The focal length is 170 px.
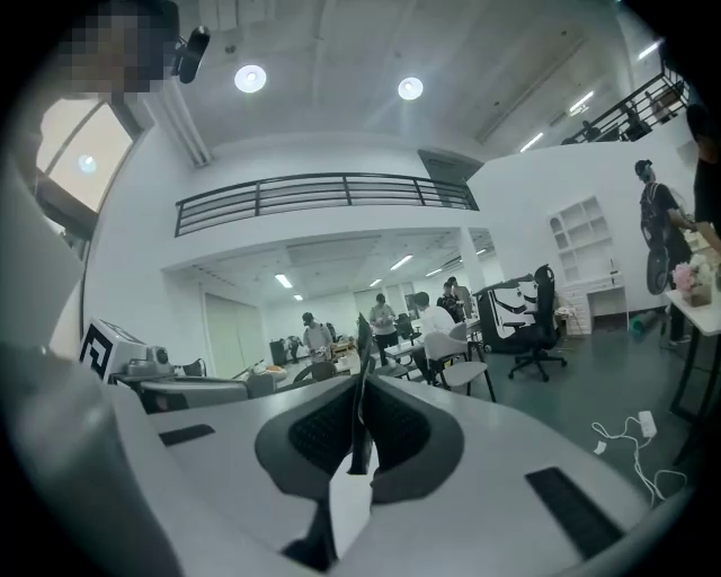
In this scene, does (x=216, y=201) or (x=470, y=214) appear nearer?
(x=216, y=201)

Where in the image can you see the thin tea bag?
[363,376]

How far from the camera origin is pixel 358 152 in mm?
3459

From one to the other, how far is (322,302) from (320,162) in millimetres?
5271

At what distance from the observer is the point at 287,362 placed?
257.44 inches

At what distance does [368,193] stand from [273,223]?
1.955 m

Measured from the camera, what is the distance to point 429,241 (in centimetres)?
448.9

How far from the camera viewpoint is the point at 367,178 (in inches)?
127.58

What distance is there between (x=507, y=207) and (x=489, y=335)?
281.5cm

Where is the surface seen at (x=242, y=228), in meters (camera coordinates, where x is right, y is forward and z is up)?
(-1.849, 2.230, 0.976)

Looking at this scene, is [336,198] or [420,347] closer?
[420,347]

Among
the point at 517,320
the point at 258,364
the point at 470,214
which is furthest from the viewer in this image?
the point at 258,364

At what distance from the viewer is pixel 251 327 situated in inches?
217.04

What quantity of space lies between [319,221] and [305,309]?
5119mm

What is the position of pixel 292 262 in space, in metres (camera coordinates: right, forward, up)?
(-1.628, 3.754, 0.681)

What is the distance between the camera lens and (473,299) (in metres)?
2.976

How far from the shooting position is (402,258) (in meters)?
4.730

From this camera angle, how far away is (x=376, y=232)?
2.899m
